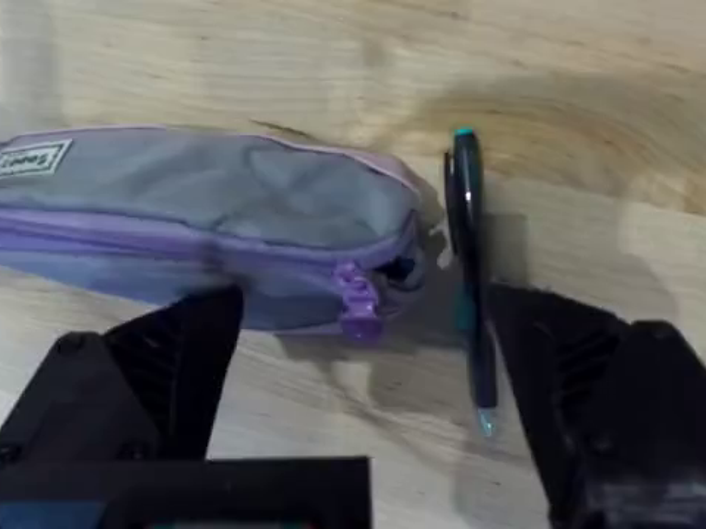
Q1. the surface at (240, 163) further from lens than the surface at (397, 468)
Answer in JSON.
A1. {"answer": false}

Q2. the surface at (353, 207) further from lens than the surface at (403, 150)
Answer in JSON.
A2. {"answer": false}

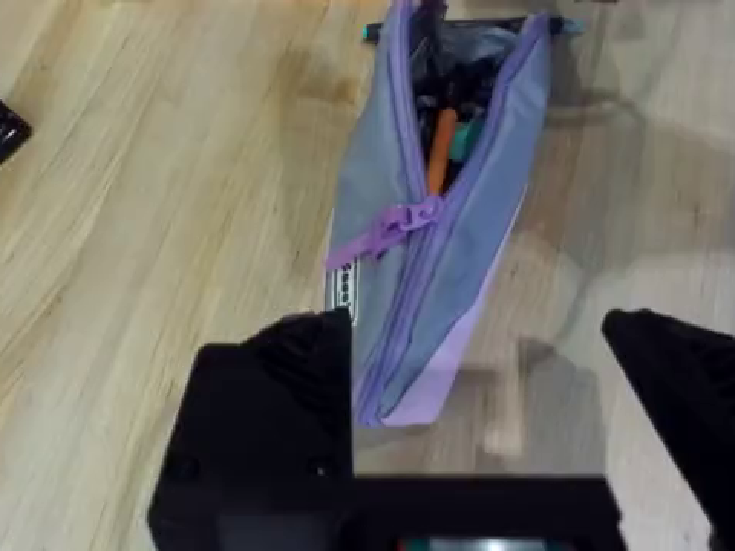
Q3. the surface at (297, 192) further from lens than the surface at (443, 205)
Answer in JSON.
A3. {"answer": true}

